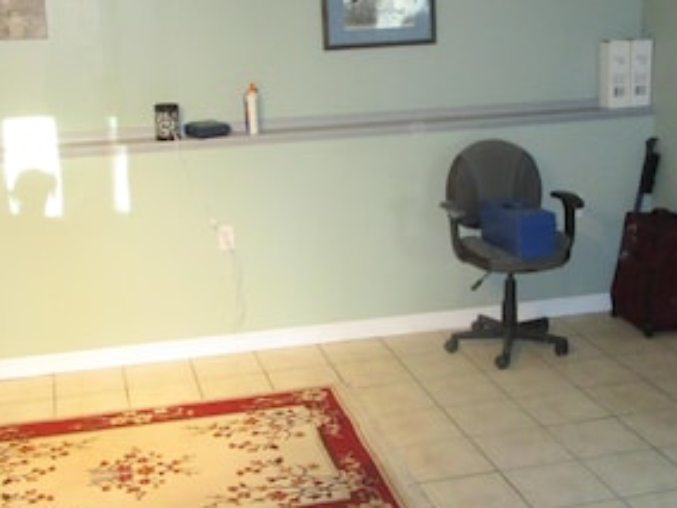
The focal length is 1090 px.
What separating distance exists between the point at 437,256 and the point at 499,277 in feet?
1.22

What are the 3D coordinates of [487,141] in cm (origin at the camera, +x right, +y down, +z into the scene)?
(72, -54, 523)

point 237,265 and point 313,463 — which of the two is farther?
point 237,265

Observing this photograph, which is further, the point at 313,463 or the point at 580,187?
the point at 580,187

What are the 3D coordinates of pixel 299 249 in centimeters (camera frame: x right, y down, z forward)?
(-19, -2, 530)

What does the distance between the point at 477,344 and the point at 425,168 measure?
901 millimetres

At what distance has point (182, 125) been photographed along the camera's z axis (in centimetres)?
509

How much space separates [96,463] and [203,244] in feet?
4.37

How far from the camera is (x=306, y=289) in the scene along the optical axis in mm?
5368

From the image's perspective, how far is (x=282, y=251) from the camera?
528 cm

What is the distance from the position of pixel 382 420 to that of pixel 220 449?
26.9 inches

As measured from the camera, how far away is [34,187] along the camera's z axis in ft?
16.2

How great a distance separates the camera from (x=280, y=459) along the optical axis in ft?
13.7

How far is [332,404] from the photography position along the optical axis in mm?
4669

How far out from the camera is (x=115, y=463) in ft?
13.7

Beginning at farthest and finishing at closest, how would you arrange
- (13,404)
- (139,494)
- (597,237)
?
1. (597,237)
2. (13,404)
3. (139,494)

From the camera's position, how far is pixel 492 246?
505 centimetres

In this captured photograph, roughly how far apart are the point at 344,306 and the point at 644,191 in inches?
64.4

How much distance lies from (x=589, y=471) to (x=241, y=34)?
254cm

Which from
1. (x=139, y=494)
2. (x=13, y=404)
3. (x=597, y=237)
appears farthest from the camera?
(x=597, y=237)

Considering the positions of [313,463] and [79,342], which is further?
[79,342]

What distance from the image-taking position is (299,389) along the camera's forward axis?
15.9 ft

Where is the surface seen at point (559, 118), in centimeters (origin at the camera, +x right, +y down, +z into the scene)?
(110, -68, 544)
